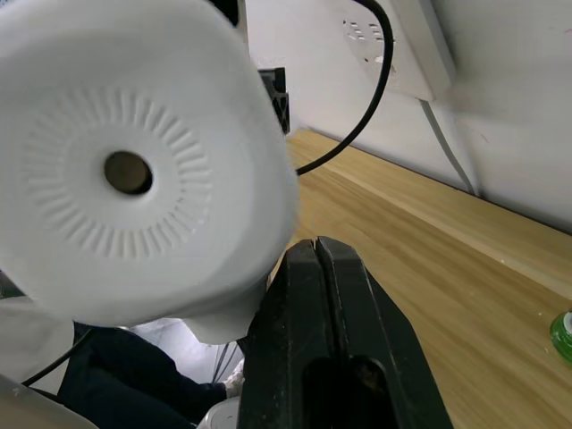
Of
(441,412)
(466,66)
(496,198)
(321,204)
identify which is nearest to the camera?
(441,412)

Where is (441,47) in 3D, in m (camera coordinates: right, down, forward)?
(0.114, -0.120, 0.252)

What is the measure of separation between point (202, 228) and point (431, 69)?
0.897 feet

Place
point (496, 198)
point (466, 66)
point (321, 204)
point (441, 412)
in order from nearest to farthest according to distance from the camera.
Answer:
point (441, 412) < point (466, 66) < point (496, 198) < point (321, 204)

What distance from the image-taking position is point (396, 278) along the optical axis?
0.39 meters

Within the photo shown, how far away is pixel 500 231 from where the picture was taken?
1.165ft

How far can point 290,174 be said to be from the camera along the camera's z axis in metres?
0.06

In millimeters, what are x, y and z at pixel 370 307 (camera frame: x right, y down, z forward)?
(16, 18, 67)

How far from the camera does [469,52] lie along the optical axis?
0.898 feet

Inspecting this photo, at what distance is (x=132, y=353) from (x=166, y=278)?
37.68 inches

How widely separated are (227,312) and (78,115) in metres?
0.05

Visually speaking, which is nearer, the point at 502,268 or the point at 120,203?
the point at 120,203

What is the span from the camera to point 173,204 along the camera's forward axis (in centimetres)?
6.1

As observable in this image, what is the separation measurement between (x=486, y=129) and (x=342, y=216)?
223mm

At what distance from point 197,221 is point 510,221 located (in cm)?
38.7

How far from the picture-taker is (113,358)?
822mm

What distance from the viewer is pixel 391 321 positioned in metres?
0.07

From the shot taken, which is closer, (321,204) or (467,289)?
(467,289)

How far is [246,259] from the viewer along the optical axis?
61mm

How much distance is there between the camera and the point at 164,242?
0.06m

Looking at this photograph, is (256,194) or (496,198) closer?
(256,194)

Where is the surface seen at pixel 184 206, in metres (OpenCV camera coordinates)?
(-0.018, -0.001, 0.061)

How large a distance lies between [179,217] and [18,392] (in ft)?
0.89
